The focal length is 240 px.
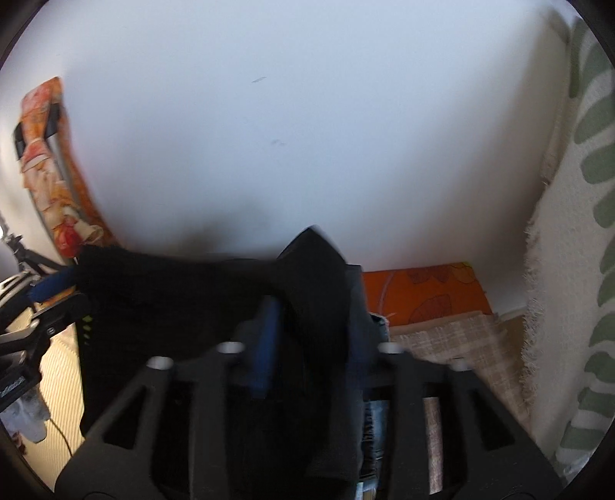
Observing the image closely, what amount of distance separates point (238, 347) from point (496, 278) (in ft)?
1.39

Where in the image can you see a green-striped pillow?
(577, 270)

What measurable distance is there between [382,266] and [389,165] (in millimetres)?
140

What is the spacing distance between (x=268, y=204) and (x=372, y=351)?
167 millimetres

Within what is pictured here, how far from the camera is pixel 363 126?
16.3 cm

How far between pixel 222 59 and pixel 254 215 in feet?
0.47

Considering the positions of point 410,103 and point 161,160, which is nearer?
point 410,103

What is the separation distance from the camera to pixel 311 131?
0.544 feet

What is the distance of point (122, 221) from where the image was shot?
0.21 metres

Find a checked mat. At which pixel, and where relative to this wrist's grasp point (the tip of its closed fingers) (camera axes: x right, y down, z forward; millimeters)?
(454,346), offset (173, 84, 96)

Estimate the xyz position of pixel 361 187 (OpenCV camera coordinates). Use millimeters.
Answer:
(47, -51, 203)

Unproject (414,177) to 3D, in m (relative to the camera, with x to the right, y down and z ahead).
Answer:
(0.097, -0.060, 0.195)

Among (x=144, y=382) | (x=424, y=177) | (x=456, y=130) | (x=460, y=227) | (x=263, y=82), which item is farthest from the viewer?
(x=460, y=227)

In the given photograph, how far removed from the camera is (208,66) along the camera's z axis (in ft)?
0.40

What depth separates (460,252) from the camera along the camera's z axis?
0.27 metres

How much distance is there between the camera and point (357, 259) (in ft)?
0.90

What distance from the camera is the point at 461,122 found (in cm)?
15.2

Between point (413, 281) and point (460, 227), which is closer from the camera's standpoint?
point (460, 227)

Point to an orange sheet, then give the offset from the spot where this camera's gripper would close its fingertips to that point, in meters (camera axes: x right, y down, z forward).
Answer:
[423,292], offset (0.154, 0.028, 0.160)

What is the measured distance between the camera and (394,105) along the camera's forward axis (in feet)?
0.49
